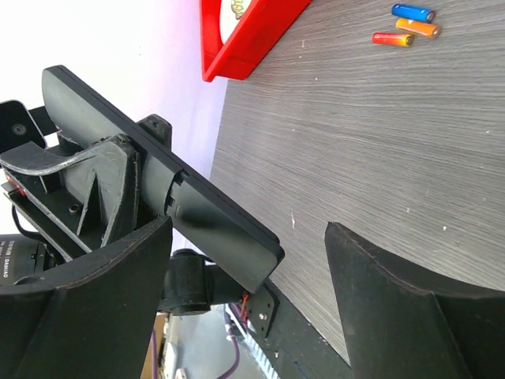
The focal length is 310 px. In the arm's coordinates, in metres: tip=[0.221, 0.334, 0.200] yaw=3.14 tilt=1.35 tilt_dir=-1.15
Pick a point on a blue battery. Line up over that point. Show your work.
Blue battery: at (404, 11)
Spot straight below the gripper: (247, 226)
Error right in the picture ~ -0.008 m, after correcting for the viewing angle (in raw pixels, the point is right of the landing spot)
Error up in the picture ~ 0.203 m
Picture right, in the arm's axes = (cos(yaw), sin(yaw)) = (cos(3.14), sin(3.14)) = (-1.000, 0.002)
Picture up, in the arm's axes = (-sin(yaw), cos(yaw)) = (-0.002, -1.000)
Move = error right * picture right + error up * picture up = -0.008 * (-1.000, 0.002) + 0.203 * (-0.002, -1.000) = (0.008, -0.203) m
Goal = tip + move = (0.221, 0.334) + (0.008, -0.203) = (0.229, 0.131) m
Distance to move = sqrt(0.008**2 + (-0.203)**2) = 0.203 m
Lined up already (within 0.02 m)? 0.203 >= 0.02, so no
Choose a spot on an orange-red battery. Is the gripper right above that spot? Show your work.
Orange-red battery: at (404, 39)
Spot straight below the gripper: (247, 226)
Error right in the picture ~ -0.013 m, after correcting for the viewing angle (in raw pixels, the point is right of the landing spot)
Error up in the picture ~ 0.177 m
Picture right, in the arm's axes = (cos(yaw), sin(yaw)) = (cos(3.14), sin(3.14)) = (-1.000, 0.002)
Picture up, in the arm's axes = (-sin(yaw), cos(yaw)) = (-0.002, -1.000)
Move = error right * picture right + error up * picture up = -0.013 * (-1.000, 0.002) + 0.177 * (-0.002, -1.000) = (0.013, -0.177) m
Goal = tip + move = (0.221, 0.334) + (0.013, -0.177) = (0.234, 0.157) m
Distance to move = sqrt(0.013**2 + (-0.177)**2) = 0.177 m
Lined up (within 0.02 m)? 0.177 >= 0.02, so no
